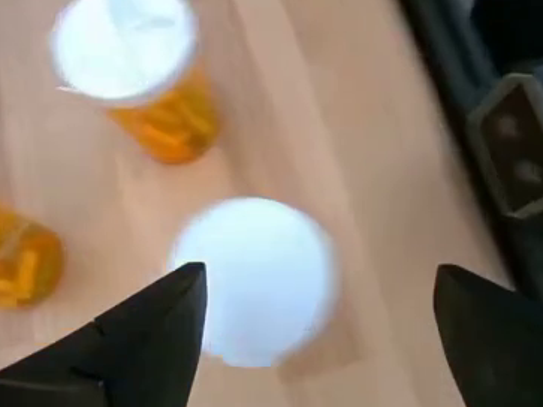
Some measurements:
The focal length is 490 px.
1. The white-capped bottle at (247,300) — depth, in m? Round it.
0.13 metres
2. The spot at pixel (174,332) — depth, in m? Round it.
0.09 metres
3. The spot at pixel (445,115) — depth, in m? Round it.
0.22 metres
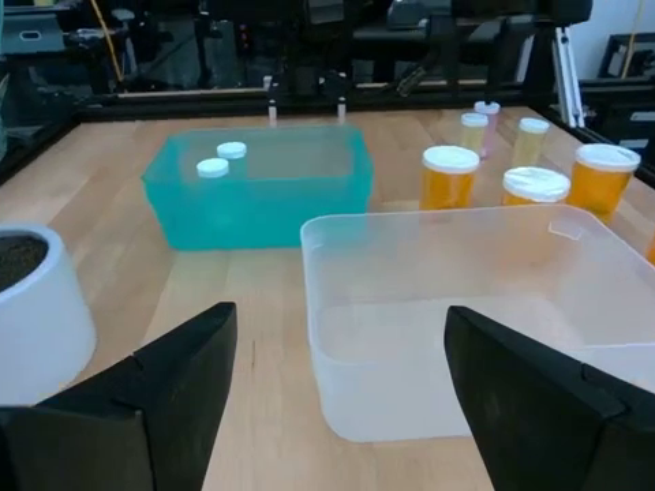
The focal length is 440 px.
4. The spot at pixel (18,304) — depth, in m? Round it.
0.22 metres
5. The spot at pixel (173,266) — depth, in m? Round it.
0.37 metres
6. The spot at pixel (103,430) — depth, in m? Round it.
0.05 metres
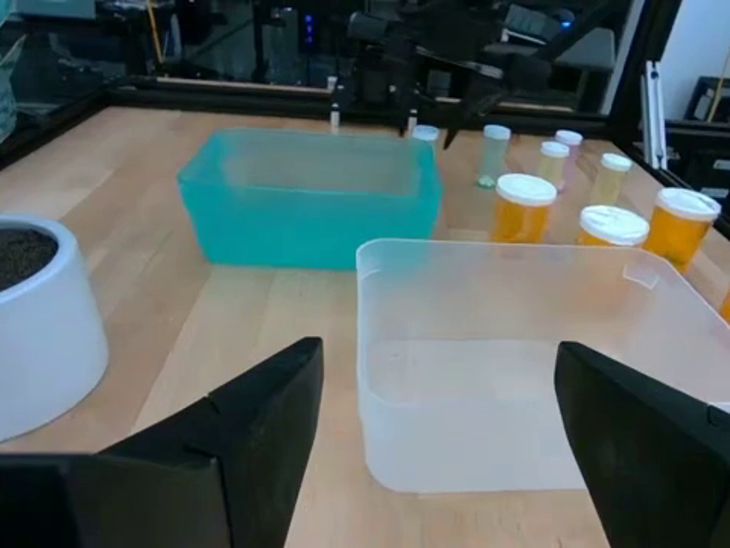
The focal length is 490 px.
7. The spot at pixel (242,156) — depth, in m? Round it.
0.43 metres
8. The spot at pixel (266,54) — depth, in m? Round it.
3.29 metres
9. The spot at pixel (206,331) — depth, in m? Round it.
0.33 metres
